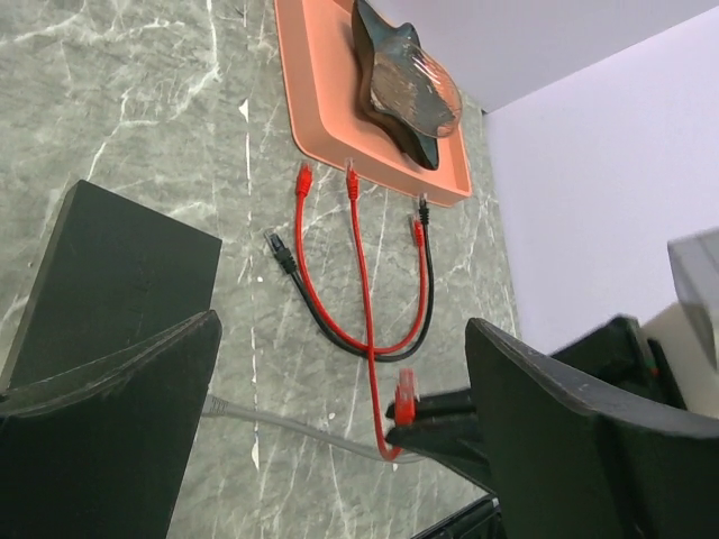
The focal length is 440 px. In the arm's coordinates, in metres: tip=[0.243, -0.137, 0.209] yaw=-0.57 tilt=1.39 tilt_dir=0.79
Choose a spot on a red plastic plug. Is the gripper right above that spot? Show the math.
Red plastic plug: at (406, 403)
Spot straight below the gripper: (102, 381)
Offset right in the image: about 0.084 m
Offset up in the image: about -0.015 m
Image right, in the arm's axes = (cos(yaw), sin(yaw)) = (cos(-0.57), sin(-0.57)) = (0.842, -0.540)
Image up, in the arm's axes = (-sin(yaw), cos(yaw)) = (0.540, 0.842)
Move = offset right * image right + offset up * image up = 0.084 * (0.842, -0.540) + (-0.015) * (0.540, 0.842) = (0.063, -0.058) m
Goal = tip + move = (0.243, -0.137) + (0.063, -0.058) = (0.306, -0.195) m
Distance to move = sqrt(0.063^2 + (-0.058)^2) = 0.086 m
Lined up (within 0.02 m)? 0.086 >= 0.02, so no
